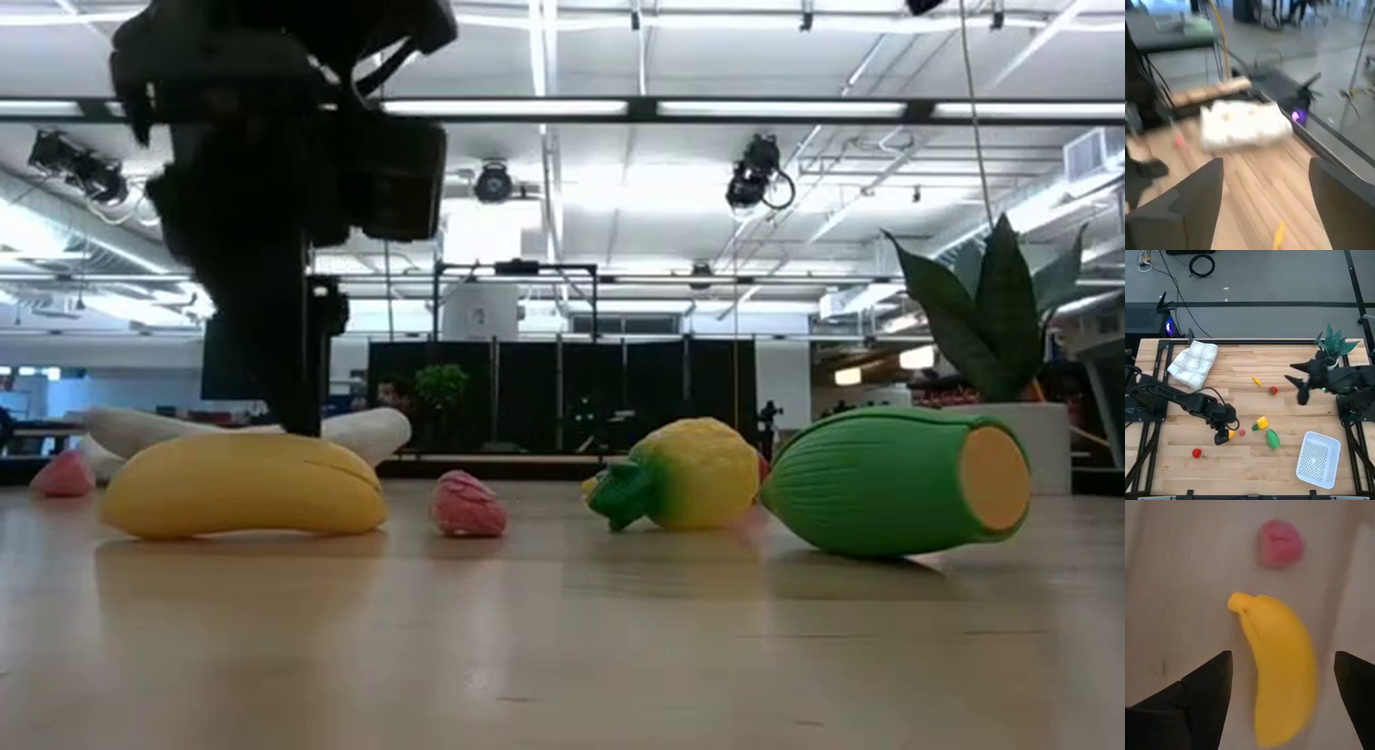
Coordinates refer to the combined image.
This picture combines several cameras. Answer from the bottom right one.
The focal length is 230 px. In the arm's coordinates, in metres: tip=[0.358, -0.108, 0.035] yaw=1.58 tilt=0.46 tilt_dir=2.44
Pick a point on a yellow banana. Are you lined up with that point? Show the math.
Yellow banana: pixel (1279, 664)
Spot straight below the gripper: (1268, 657)
Offset right in the image: about 0.006 m
Offset up in the image: about -0.004 m
Image right, in the arm's axes = (cos(yaw), sin(yaw)) = (cos(1.58), sin(1.58)) = (-0.009, 1.000)
Image up, in the arm's axes = (-sin(yaw), cos(yaw)) = (-1.000, -0.009)
Move = offset right * image right + offset up * image up = 0.006 * (-0.009, 1.000) + (-0.004) * (-1.000, -0.009) = (0.004, 0.006) m
Goal = tip + move = (0.358, -0.108) + (0.004, 0.006) = (0.362, -0.102) m
Distance to move = sqrt(0.004^2 + 0.006^2) = 0.007 m
Lined up (within 0.02 m)? 0.007 < 0.02, so yes
